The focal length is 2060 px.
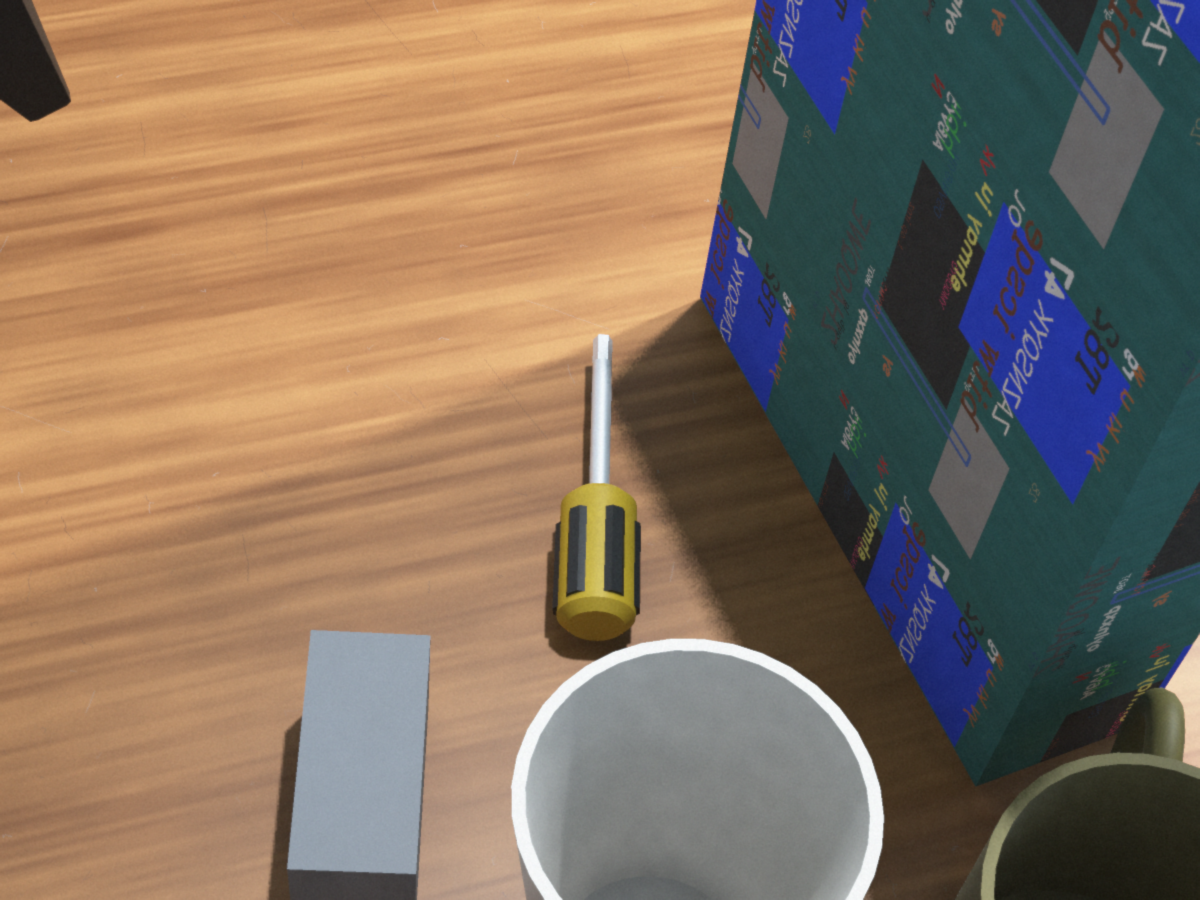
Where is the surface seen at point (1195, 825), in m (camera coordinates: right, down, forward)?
(0.149, 0.094, 0.515)

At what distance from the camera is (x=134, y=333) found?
25.68 inches

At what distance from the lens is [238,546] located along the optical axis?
0.61 metres

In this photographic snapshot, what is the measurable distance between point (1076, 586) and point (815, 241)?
13.6 centimetres

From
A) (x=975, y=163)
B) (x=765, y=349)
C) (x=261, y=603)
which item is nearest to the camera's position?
(x=975, y=163)

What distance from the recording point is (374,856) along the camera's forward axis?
514mm

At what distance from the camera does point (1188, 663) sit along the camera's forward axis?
0.61 metres

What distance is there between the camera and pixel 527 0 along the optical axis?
0.75 metres

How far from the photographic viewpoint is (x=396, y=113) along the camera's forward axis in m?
0.72

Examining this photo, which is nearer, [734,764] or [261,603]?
[734,764]

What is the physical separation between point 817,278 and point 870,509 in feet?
0.23

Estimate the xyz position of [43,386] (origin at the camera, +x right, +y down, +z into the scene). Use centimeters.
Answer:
(-17.2, -2.0, 63.8)

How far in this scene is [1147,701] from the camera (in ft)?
1.74

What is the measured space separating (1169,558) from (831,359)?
127 millimetres

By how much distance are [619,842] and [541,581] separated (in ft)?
0.32

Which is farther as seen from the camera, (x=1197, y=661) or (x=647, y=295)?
(x=647, y=295)

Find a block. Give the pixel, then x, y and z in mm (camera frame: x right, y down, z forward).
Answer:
[360,768], at (-61, 82, 528)

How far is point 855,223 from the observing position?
553 millimetres

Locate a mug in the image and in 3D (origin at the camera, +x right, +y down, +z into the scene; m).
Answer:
(1104,821), at (0.129, 0.095, 0.527)
